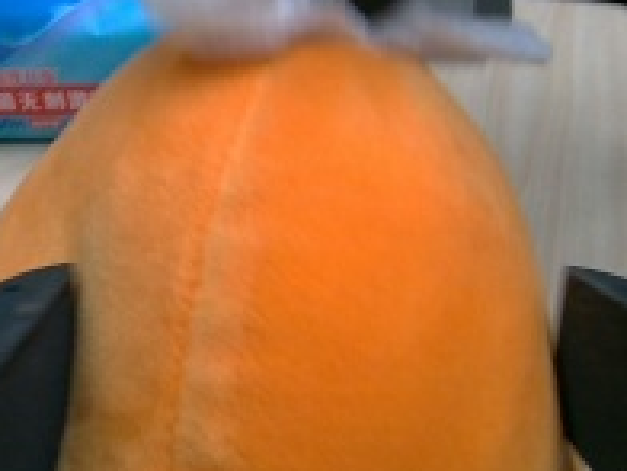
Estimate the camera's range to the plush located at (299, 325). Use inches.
2.7 in
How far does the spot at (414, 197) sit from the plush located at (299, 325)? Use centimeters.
2.0 cm
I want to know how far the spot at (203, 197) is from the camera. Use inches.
3.0 in
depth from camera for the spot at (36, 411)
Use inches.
2.8 in
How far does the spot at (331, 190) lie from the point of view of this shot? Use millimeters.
75 mm
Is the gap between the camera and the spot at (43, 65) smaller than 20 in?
yes
